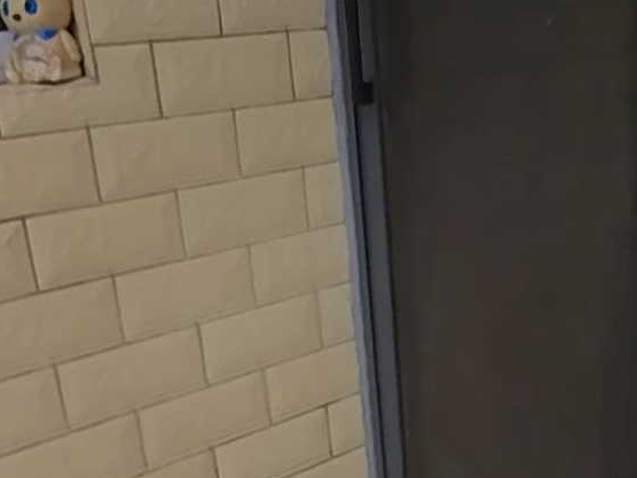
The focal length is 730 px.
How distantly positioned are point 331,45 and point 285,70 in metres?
0.079

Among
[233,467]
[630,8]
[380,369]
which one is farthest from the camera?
[380,369]

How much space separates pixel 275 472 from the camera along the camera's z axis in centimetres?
121.4

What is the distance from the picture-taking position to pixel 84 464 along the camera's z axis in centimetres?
104.8

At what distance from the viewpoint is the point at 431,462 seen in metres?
1.303

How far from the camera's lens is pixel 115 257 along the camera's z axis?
3.306ft

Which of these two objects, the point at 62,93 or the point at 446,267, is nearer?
the point at 62,93

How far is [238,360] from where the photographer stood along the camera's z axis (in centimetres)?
113.4

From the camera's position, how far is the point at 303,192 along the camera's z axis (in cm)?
113.2

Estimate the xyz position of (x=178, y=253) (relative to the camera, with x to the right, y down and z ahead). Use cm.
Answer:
(-19.9, 2.1, 105.1)

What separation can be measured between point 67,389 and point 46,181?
0.288 metres

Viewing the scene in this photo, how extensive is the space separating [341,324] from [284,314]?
11.9cm

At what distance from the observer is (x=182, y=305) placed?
3.509 ft

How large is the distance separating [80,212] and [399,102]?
0.471 metres

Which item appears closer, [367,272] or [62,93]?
[62,93]

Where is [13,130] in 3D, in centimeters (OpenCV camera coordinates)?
(-37.5, -13.4, 91.7)

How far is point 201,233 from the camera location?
1060mm

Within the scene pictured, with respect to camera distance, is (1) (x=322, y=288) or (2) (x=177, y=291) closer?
(2) (x=177, y=291)

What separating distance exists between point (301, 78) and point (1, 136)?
419 mm

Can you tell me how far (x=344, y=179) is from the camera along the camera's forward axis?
1181mm

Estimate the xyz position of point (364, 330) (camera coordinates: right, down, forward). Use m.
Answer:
(0.083, 0.163, 1.293)

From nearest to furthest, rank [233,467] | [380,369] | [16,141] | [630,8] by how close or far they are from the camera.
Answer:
[16,141]
[630,8]
[233,467]
[380,369]

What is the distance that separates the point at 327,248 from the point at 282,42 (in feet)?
1.077
